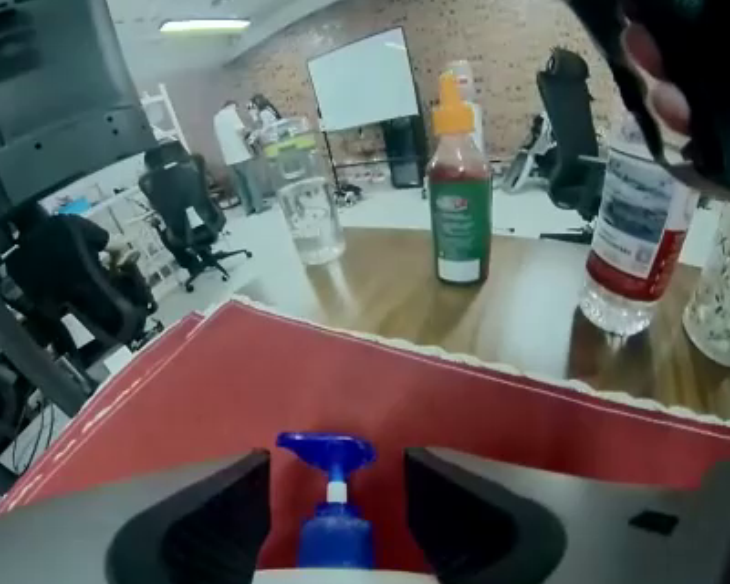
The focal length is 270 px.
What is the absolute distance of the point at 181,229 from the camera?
6.431 feet

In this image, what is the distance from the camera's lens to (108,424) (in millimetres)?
183

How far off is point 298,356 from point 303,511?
0.412 ft

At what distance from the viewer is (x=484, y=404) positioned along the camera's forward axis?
0.161 metres

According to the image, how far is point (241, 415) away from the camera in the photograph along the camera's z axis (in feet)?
0.606

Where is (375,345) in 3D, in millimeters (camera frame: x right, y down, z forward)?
(9, 44, 222)

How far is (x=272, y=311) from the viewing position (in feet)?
0.944

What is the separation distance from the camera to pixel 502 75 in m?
2.626

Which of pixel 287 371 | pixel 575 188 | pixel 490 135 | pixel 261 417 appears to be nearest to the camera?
pixel 261 417

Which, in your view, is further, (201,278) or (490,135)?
(490,135)

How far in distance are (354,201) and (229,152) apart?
1984 mm

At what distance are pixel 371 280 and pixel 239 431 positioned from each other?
0.211 metres

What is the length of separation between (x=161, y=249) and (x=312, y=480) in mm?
3004

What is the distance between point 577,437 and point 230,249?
3.259 meters

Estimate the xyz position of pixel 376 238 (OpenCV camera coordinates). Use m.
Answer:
(0.018, -0.081, 0.412)

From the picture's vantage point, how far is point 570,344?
0.189m

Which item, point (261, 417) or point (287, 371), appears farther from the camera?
point (287, 371)

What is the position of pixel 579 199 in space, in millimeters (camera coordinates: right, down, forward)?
(1062, -464, 1178)

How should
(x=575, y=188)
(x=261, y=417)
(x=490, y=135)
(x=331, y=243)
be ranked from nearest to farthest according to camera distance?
(x=261, y=417) < (x=331, y=243) < (x=575, y=188) < (x=490, y=135)

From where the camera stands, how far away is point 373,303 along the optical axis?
283 mm

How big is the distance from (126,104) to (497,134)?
3.663m

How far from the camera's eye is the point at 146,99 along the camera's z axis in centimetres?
223.9

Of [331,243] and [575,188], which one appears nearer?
[331,243]
